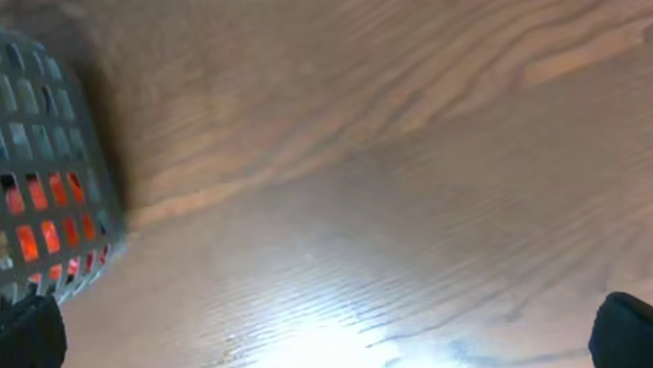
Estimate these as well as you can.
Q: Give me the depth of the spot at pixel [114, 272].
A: About 0.456 meters.
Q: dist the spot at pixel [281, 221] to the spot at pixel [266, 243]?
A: About 0.024 meters.
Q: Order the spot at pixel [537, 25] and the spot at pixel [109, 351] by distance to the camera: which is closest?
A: The spot at pixel [537, 25].
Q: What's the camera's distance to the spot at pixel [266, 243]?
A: About 0.428 meters.
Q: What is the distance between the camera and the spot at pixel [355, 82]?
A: About 0.403 meters.
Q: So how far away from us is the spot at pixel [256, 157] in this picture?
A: About 0.423 meters.
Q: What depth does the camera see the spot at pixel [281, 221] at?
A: About 0.424 meters.
